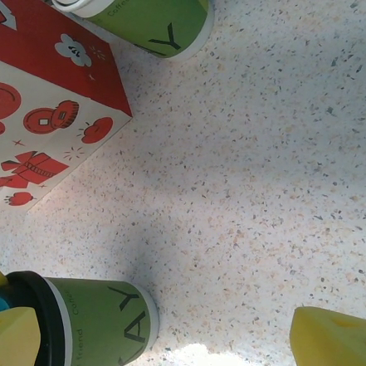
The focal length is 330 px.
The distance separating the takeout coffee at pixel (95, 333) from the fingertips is 133 mm.
